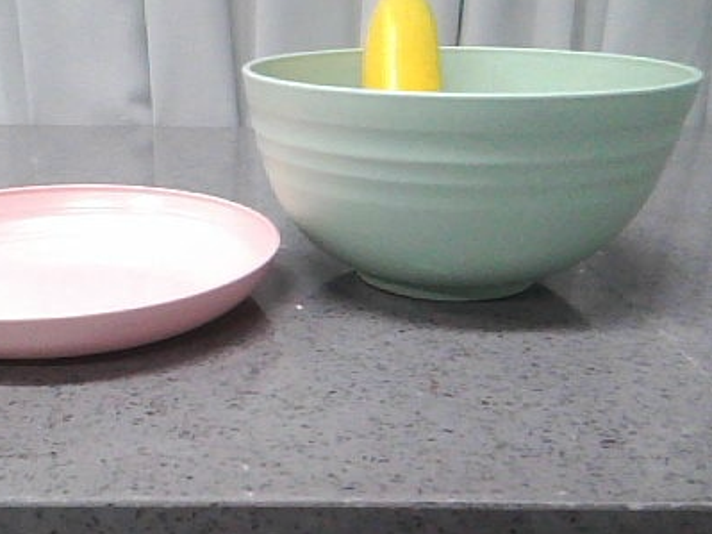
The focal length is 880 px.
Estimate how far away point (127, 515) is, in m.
0.253
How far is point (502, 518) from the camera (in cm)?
25.3
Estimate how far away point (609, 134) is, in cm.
32.3
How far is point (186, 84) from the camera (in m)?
0.819
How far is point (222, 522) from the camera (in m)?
0.254
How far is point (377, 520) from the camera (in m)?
0.253
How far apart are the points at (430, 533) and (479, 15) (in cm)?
67.0
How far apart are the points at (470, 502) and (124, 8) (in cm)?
68.6
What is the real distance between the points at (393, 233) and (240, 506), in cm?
14.5
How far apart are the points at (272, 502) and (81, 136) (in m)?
0.669
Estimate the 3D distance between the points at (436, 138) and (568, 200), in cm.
5.9
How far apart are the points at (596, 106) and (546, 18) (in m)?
0.570
